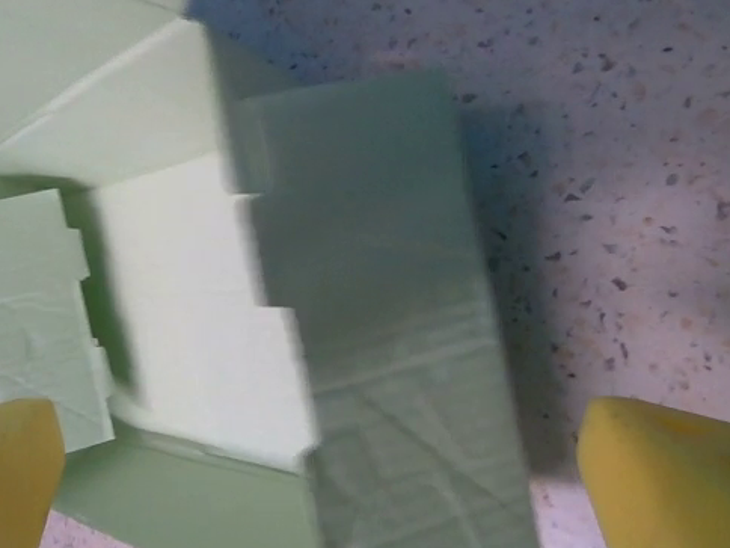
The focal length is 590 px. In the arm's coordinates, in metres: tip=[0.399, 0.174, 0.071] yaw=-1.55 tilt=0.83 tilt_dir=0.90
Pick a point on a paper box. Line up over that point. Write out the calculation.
Paper box: pixel (225, 258)
Going straight down, the gripper lands at: (336, 420)
Gap right in the picture ≈ -0.086 m
Gap up in the picture ≈ 0.021 m
Picture right, in the arm's axes = (cos(yaw), sin(yaw)) = (cos(-1.55), sin(-1.55)) = (0.021, -1.000)
Picture up, in the arm's axes = (-sin(yaw), cos(yaw)) = (1.000, 0.021)
Move = gap right × picture right + gap up × picture up = -0.086 × (0.021, -1.000) + 0.021 × (1.000, 0.021) = (0.019, 0.086) m
New position = tip + move = (0.399, 0.174) + (0.019, 0.086) = (0.418, 0.260) m
Length of the move = √(0.019² + 0.086²) = 0.088 m
Lined up before moving (within 0.02 m)? 0.088 ≥ 0.02, so no
